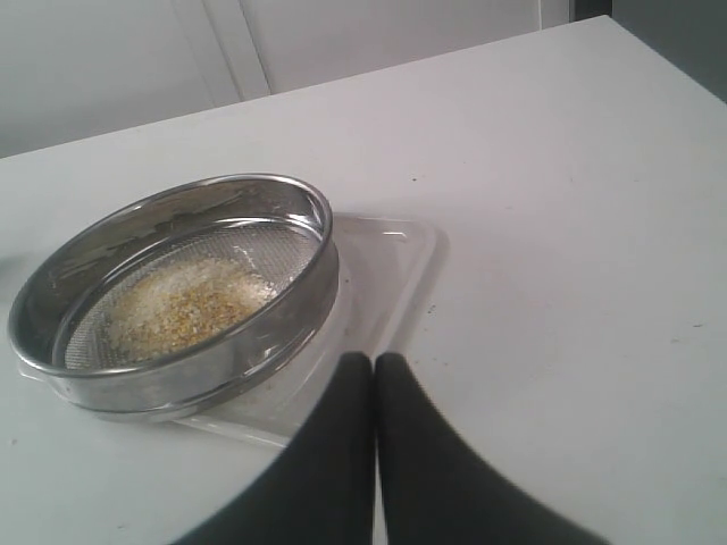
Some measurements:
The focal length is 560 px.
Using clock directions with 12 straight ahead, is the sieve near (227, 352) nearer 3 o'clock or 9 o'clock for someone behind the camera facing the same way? 9 o'clock
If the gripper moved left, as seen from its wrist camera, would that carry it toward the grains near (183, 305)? yes
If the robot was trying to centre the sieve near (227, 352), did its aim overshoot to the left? no
